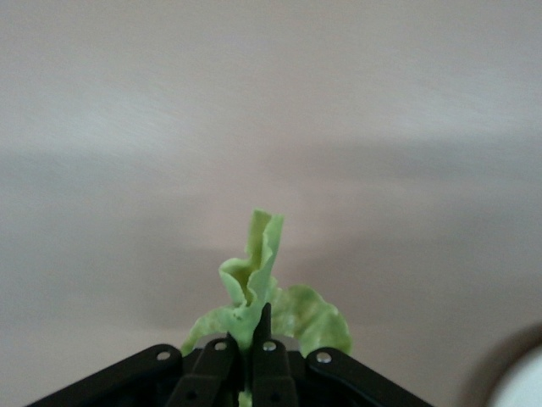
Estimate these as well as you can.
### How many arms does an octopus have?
An octopus has eight arms.

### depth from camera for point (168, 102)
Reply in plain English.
The z-distance from the camera to point (168, 102) is 24.8 centimeters.

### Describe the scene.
A black gripper holds a piece of green lettuce at the bottom of the view. Behind it is a plain, pale greyish surface with soft reflections and shadows. Part of a white, rounded object shows in the lower right corner.

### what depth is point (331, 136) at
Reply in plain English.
The depth of point (331, 136) is 25.3 centimeters.

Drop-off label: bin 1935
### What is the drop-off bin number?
The drop-off bin number is 1935.

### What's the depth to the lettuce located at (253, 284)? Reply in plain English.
The lettuce located at (253, 284) sits 13.7 centimeters from the camera.

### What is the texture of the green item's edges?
Wavy and ruffled

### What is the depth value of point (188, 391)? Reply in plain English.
The depth of point (188, 391) is 8.7 centimeters.

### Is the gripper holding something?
Yes, the gripper is holding something between its fingers.

